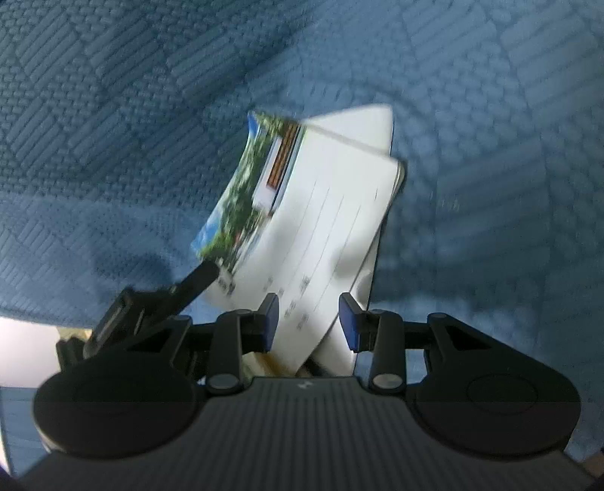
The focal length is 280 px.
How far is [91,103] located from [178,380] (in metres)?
0.265

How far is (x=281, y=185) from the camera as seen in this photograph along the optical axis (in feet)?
0.693

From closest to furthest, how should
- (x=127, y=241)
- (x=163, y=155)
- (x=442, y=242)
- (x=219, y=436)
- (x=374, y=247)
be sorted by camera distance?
(x=219, y=436), (x=442, y=242), (x=374, y=247), (x=163, y=155), (x=127, y=241)

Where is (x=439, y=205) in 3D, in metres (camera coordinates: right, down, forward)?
(0.060, -0.014, 0.119)

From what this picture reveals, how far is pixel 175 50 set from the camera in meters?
0.196

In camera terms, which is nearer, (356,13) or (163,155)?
(356,13)

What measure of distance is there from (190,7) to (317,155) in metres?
0.188

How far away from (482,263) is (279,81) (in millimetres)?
211

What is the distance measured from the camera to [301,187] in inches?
7.61

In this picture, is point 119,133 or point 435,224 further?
point 119,133

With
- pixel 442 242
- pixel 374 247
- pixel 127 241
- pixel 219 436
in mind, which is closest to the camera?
pixel 219 436

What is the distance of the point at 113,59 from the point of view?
0.170 metres

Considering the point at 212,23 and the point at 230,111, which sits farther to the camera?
the point at 230,111

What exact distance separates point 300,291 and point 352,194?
0.078m

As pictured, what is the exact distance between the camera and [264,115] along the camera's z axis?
0.237 m

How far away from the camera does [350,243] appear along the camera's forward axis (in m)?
0.160

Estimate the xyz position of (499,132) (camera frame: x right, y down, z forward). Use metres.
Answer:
(0.082, -0.045, 0.095)

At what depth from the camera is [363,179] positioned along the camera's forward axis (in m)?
0.151

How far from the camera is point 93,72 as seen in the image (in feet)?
0.544

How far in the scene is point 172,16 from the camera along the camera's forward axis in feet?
0.565

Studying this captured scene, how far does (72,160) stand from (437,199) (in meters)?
0.309

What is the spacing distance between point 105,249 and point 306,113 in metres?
0.344

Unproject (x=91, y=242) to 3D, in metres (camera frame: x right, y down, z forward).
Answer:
(-0.303, 0.009, 0.311)
